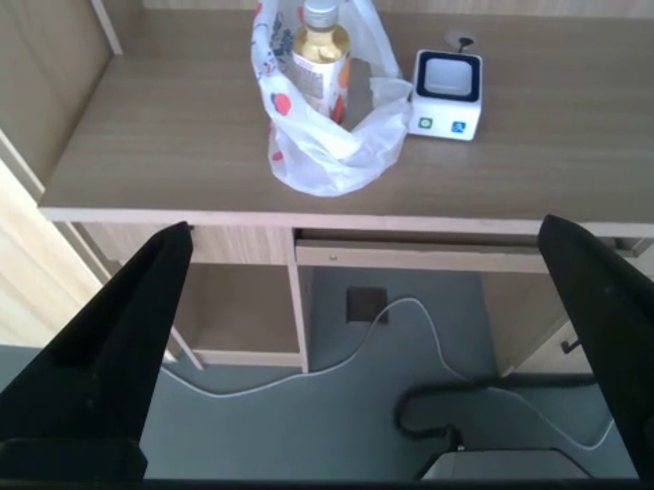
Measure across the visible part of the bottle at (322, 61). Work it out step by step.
Actual span ≈ 6.6 cm
Opposite edges: (294, 61), (349, 61)
Span in pixels = 349 − 294 = 55 px
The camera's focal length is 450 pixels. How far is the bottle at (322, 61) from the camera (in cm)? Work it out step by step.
Distance = focal length × actual span / span in pixels = 450 × 6.6 / 55 = 54.0 cm
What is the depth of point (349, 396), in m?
1.13
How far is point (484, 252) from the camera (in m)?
0.64
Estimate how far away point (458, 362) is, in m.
1.18
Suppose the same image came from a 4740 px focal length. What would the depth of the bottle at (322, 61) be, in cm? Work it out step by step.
Distance = focal length × actual span / span in pixels = 4740 × 6.6 / 55 = 568.8 cm
